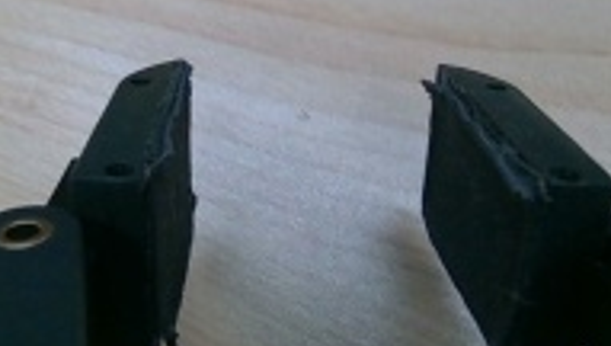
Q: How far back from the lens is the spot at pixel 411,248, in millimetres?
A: 116 millimetres.
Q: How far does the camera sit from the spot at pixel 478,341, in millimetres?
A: 110 millimetres.
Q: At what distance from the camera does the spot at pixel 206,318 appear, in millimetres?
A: 111 millimetres.
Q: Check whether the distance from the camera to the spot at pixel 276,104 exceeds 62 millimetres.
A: Yes.
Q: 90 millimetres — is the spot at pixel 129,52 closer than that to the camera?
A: No.
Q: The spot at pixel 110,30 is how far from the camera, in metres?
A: 0.136 metres.
